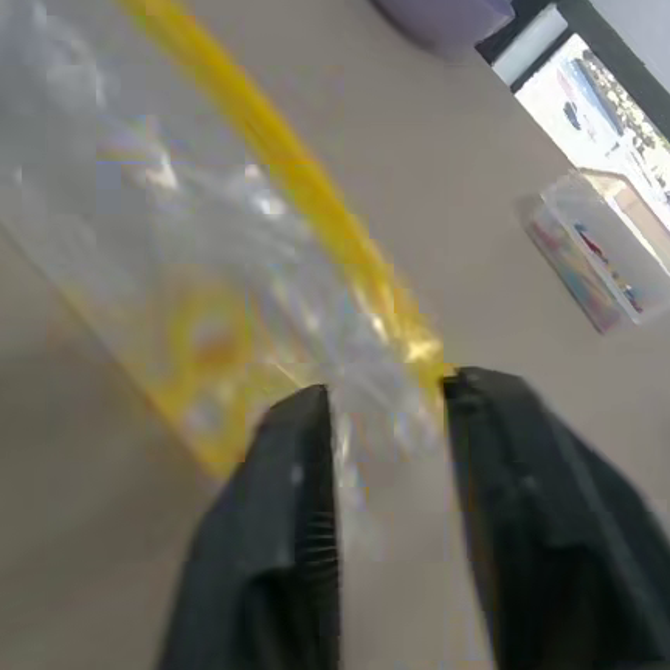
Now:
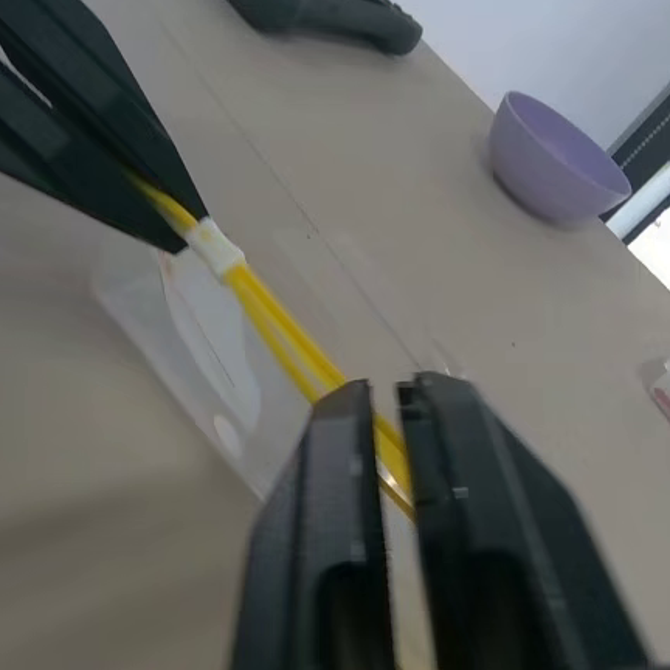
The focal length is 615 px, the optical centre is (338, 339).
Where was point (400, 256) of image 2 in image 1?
[252, 56]
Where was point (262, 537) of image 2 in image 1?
on the gripper
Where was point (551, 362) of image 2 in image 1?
[424, 189]
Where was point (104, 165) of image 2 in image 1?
out of view
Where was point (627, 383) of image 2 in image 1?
[502, 218]
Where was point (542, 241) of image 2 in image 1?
[419, 67]
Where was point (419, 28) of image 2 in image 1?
out of view
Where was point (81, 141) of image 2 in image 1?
out of view
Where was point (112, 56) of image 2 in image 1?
out of view
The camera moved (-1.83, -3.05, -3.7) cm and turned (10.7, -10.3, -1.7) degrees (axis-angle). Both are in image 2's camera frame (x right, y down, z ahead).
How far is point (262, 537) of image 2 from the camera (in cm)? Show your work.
In image 1: it moves with the camera, so can't triangulate
Depth by eye ≈ 7.0 cm
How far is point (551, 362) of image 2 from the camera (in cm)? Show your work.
In image 1: (424, 189)
Lens distortion: small
With the camera's turn undone = (424, 189) rotated by (-10.7, 10.3, 1.7) degrees = (540, 307)
Disparity in y = 307 - 362 = -55 px
Pixels from centre = 307 - 339 = -32 px
Depth = (focal length · move down - pixels from centre · move ahead) / disparity = (615 · (-3.05) - (-32) · (-3.7)) / (-55) = (-1875.75 - 118.4) / (-55) = -1994.15 / (-55) = 36.3 cm
